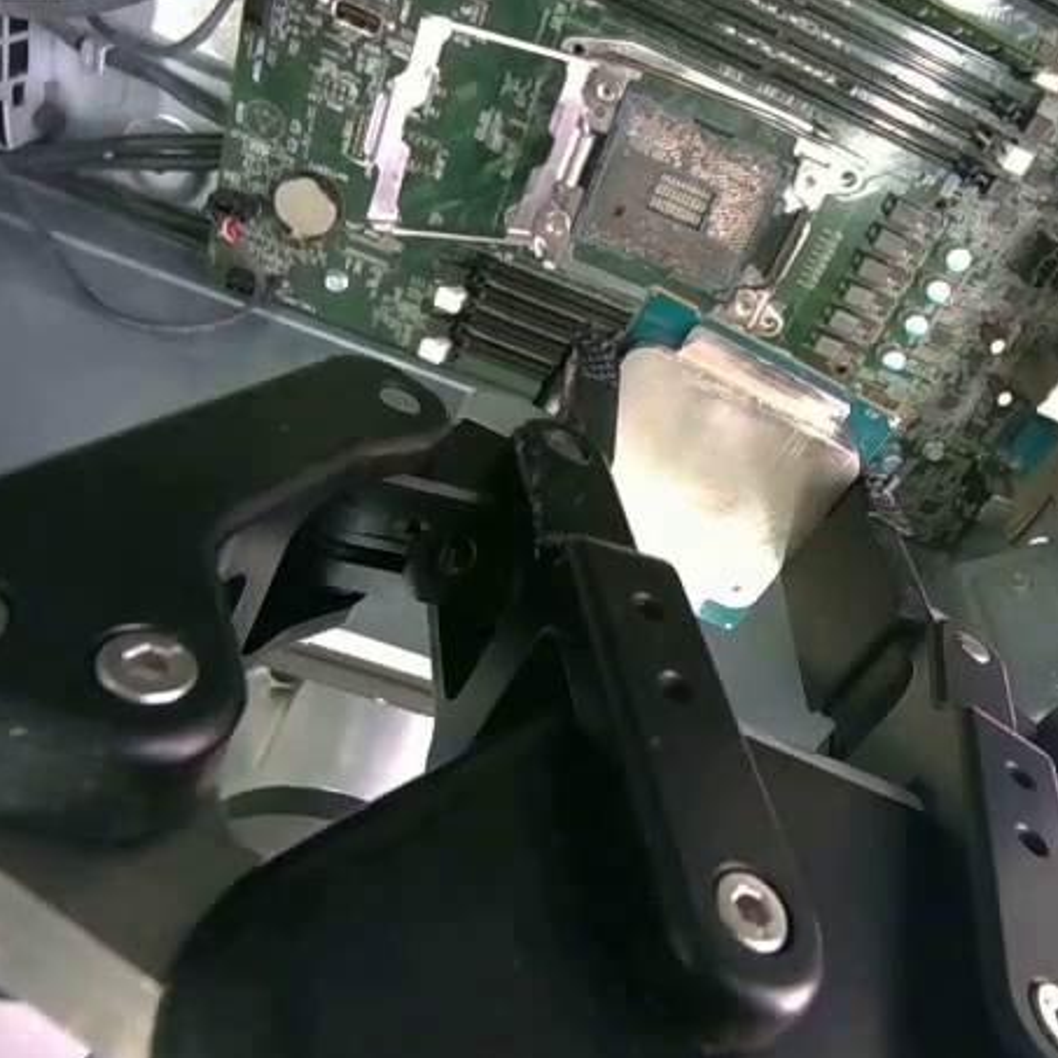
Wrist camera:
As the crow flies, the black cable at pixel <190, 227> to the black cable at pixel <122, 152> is 3.1 cm.
